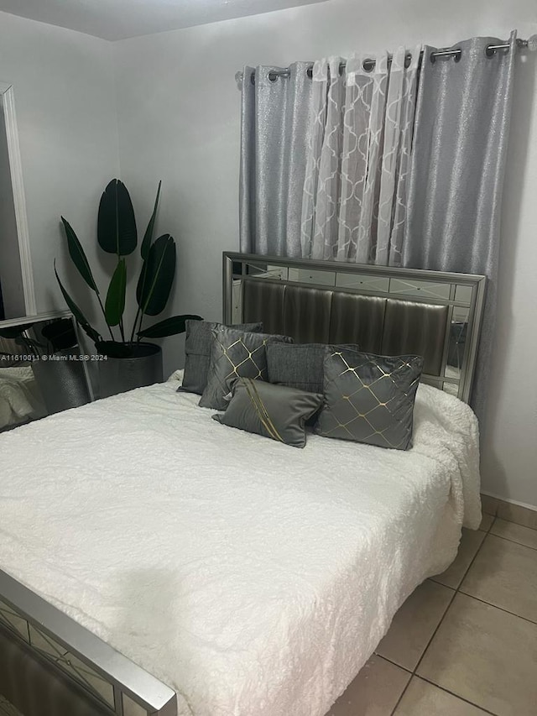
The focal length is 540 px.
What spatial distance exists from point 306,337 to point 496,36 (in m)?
1.60

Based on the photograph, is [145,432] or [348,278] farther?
[348,278]

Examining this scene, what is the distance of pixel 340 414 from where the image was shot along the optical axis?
2289mm

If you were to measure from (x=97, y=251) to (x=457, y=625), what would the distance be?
3.08 metres

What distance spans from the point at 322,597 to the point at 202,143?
9.03 feet

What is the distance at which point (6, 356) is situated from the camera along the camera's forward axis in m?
3.26

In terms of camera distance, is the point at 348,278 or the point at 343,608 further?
the point at 348,278

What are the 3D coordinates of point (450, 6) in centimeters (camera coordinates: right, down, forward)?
(80, -154, 238)

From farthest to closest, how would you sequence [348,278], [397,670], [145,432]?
[348,278] → [145,432] → [397,670]

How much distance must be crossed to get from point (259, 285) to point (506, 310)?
4.24 feet

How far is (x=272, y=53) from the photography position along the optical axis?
2912 millimetres

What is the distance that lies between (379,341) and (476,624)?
1306 millimetres

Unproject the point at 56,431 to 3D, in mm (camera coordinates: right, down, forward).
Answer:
(-921, 317, 2367)

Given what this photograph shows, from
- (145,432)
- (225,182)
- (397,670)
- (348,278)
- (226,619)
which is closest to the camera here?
(226,619)

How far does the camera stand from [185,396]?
2797 mm

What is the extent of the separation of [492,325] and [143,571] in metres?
1.84

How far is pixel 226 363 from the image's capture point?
8.61 ft

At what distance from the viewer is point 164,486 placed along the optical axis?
1.93m

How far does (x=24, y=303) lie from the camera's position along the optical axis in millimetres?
3385

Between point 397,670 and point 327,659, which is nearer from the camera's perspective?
point 327,659

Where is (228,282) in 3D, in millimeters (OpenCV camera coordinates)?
(-232, -440, 3176)

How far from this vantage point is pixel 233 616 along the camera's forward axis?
4.34ft

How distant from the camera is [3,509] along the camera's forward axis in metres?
1.78
